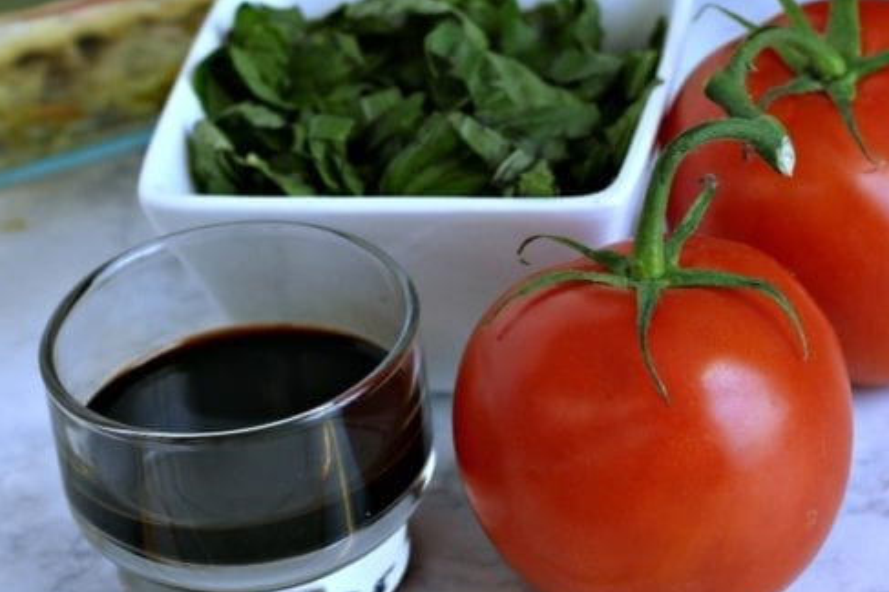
Which of the two, the spot at 143,88 or the clear glass tumbler at 241,421, is further from the camera?

The spot at 143,88 is farther.

how far away is the white square bowl at 422,223 from the camera in this shot

That's 57.7 centimeters.

Estimate depth: the tomato with green stem at 659,419.

Looks like 52.3 centimeters.

What's the distance to the spot at 190,530 from the camera position?

I'd say 53.6 centimeters.

Along the viewing direction, how far away is the spot at 504,331?

The depth is 54.0 centimeters.

How far off is the spot at 630,539 from whoever took this picture?

Looks like 53.0 centimeters.

Can you measure the tomato with green stem at 659,419 to the clear glass tumbler at 241,421?

Somewhere around 7.1 centimeters.

